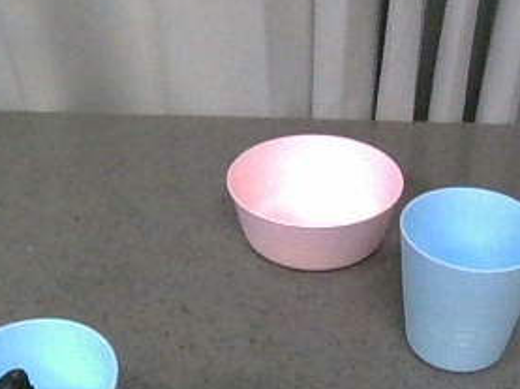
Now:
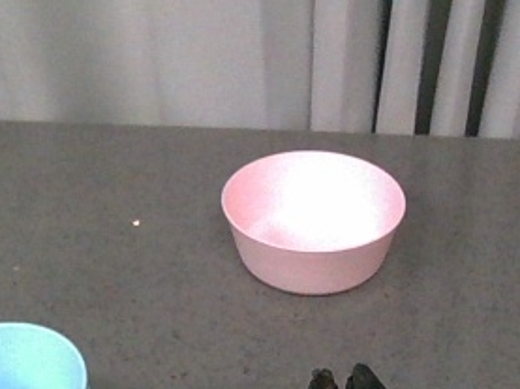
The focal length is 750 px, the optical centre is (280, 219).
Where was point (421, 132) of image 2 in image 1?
[420, 118]
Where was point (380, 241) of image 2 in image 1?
[378, 219]
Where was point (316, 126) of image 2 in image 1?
[317, 113]
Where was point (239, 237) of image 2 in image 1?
[244, 217]
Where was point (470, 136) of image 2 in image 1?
[467, 121]
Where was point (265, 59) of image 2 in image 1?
[268, 49]
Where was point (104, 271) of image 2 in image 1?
[114, 251]
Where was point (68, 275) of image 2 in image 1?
[80, 254]
